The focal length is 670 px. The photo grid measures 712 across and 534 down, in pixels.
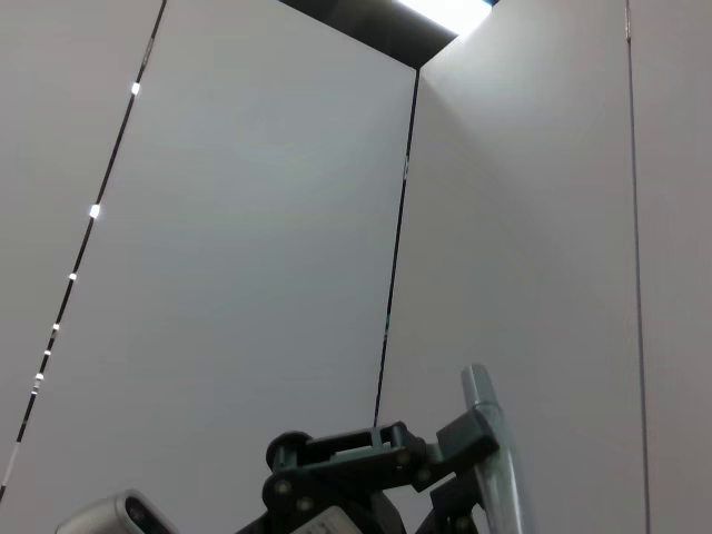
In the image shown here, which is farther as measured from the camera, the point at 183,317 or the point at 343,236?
the point at 343,236

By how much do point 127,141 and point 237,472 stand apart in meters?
0.425

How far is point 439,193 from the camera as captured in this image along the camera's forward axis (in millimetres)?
948

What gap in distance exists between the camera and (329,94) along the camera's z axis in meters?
1.023

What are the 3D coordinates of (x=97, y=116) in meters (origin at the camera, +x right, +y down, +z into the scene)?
(-0.326, -0.187, 0.832)

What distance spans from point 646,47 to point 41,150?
2.206 feet

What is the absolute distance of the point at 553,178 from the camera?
2.465 ft

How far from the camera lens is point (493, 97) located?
909 millimetres

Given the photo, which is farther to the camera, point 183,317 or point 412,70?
point 412,70

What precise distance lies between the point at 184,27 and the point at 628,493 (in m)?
0.790

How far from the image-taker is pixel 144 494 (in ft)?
2.376

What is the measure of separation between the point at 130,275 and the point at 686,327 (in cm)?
58.9

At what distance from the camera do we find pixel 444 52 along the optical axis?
1076 mm

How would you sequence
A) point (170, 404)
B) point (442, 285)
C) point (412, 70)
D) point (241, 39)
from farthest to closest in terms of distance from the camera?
1. point (412, 70)
2. point (241, 39)
3. point (442, 285)
4. point (170, 404)

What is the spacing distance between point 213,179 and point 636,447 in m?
0.594

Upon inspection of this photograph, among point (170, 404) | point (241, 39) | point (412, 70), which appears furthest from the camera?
point (412, 70)

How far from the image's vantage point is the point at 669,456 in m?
0.534

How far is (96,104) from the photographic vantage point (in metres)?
0.836

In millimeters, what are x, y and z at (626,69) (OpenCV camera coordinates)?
(273, -207, 706)

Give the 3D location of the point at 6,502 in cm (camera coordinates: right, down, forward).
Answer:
(-35.2, 23.1, 66.9)

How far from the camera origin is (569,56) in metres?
0.796

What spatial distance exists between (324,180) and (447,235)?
0.659ft

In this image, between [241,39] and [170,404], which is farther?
[241,39]
